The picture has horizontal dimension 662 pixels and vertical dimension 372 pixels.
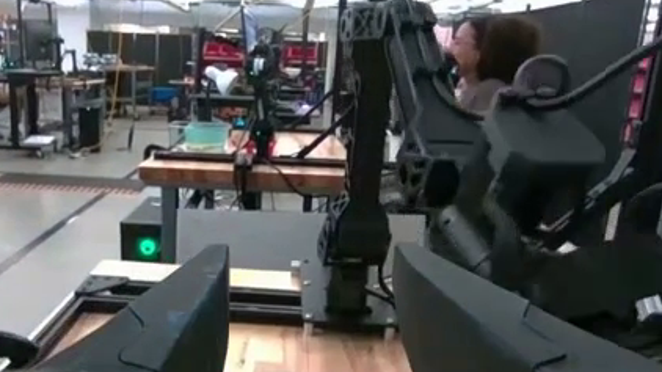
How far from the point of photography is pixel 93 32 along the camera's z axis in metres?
5.203

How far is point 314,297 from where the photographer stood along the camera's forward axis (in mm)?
740

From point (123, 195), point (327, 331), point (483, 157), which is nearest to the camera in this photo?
point (483, 157)

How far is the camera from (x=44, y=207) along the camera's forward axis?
3738 mm

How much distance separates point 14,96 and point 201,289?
616.2cm

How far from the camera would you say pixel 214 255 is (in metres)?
0.096

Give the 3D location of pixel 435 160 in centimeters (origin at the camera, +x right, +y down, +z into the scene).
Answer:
(7.4, -1.8, 37.9)

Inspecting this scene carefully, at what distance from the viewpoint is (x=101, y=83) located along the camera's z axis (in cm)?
534.5

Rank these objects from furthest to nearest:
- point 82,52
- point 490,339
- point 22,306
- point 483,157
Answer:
point 82,52, point 22,306, point 483,157, point 490,339

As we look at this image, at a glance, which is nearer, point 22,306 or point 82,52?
point 22,306

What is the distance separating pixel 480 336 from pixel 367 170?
1.869ft

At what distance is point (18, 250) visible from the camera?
9.680 feet

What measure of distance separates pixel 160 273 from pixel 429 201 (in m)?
0.533

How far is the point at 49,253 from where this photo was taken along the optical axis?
2.944m

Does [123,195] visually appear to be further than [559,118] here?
Yes

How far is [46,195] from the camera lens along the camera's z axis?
13.263ft

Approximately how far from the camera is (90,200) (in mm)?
4011

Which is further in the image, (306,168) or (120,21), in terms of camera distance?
(120,21)

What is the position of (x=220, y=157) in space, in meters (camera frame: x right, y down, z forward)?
(-0.406, -0.103, 1.821)

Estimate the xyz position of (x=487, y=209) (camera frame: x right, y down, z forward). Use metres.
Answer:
(0.096, 0.015, 0.332)

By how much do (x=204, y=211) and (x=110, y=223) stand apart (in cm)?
219.4

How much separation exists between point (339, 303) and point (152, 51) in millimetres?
5395

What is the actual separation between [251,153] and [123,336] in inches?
70.79
